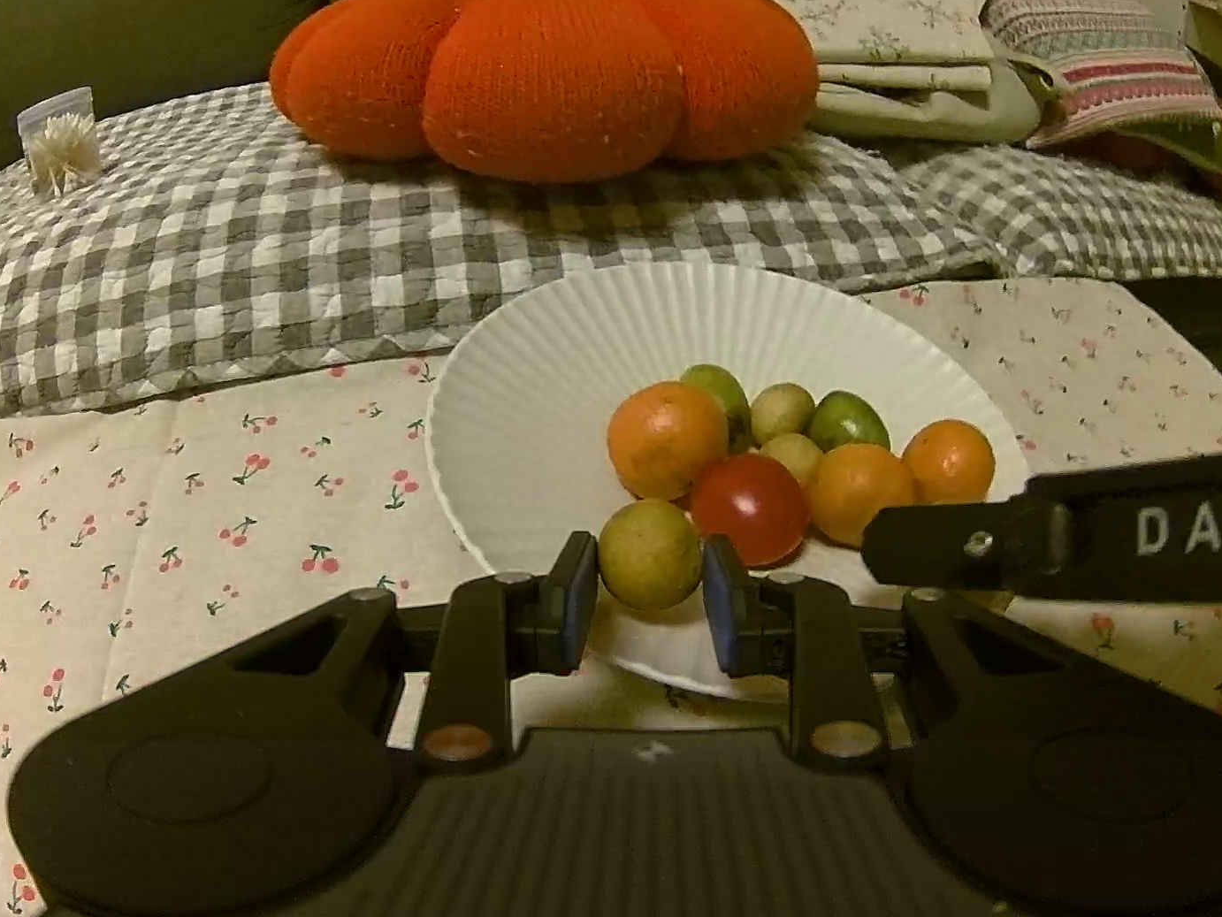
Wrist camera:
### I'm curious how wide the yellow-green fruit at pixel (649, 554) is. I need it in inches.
1 inch

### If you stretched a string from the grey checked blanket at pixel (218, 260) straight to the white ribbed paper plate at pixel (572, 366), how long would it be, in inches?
7 inches

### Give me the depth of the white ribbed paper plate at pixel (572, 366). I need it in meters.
0.25 meters

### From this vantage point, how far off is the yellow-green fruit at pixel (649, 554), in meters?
0.14 meters

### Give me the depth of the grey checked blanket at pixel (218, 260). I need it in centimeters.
26 centimeters

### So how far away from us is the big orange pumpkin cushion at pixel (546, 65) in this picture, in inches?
11 inches

